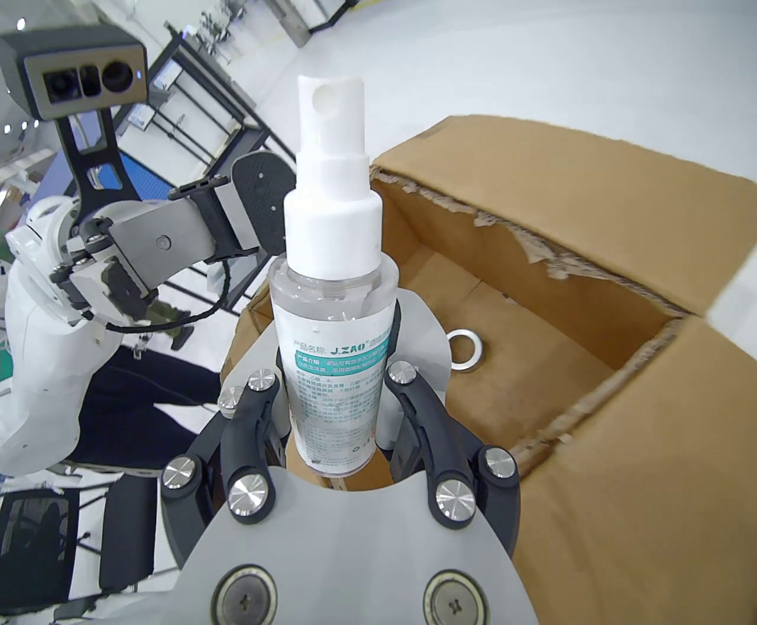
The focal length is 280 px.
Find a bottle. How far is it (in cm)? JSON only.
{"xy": [332, 283], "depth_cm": 7.4}
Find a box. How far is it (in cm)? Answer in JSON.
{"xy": [587, 257], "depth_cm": 15.9}
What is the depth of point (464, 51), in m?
1.685
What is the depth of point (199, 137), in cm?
329.5
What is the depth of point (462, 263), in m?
0.367
